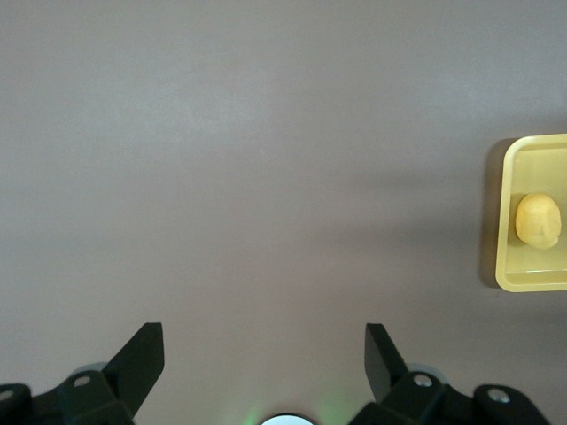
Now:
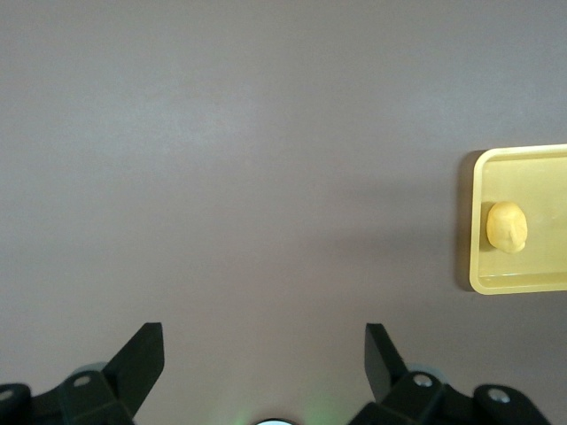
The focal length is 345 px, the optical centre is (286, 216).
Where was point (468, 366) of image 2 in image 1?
[491, 365]
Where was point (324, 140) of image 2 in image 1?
[343, 127]
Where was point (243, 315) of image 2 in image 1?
[257, 309]
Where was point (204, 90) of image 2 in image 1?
[217, 75]
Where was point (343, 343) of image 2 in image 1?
[360, 340]
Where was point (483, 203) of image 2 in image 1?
[513, 195]
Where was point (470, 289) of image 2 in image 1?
[496, 286]
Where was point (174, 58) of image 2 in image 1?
[185, 42]
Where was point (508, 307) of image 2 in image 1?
[537, 306]
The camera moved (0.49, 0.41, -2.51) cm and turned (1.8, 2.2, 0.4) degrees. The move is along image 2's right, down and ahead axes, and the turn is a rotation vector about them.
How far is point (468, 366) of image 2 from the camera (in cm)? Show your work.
In image 1: (491, 365)
Lens distortion: small
Corrected for the turn = (491, 365) rotated by (-1.8, -2.2, -0.4) degrees = (477, 373)
Disparity in x = 477 - 468 = 9 px, too small to triangulate
Estimated depth ≈ 66.7 cm
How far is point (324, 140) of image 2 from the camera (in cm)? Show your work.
In image 1: (343, 127)
Lens distortion: small
Corrected for the turn = (343, 127) rotated by (-1.8, -2.2, -0.4) degrees = (329, 139)
Disparity in x = 329 - 324 = 5 px, too small to triangulate
Estimated depth ≈ 59.7 cm
